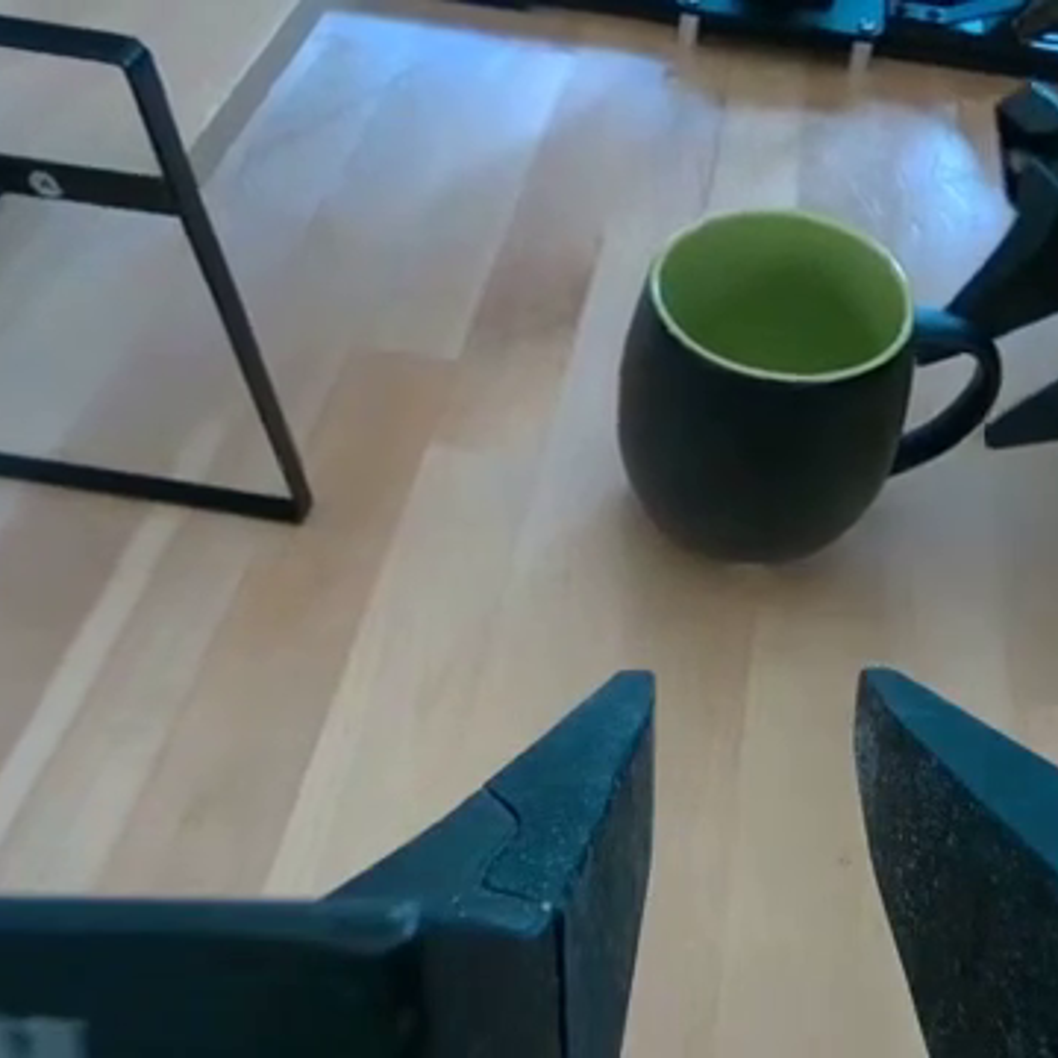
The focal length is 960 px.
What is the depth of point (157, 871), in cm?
28.8
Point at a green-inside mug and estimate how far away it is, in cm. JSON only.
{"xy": [783, 336], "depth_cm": 35.1}
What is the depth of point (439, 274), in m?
0.454
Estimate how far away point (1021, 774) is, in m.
0.077
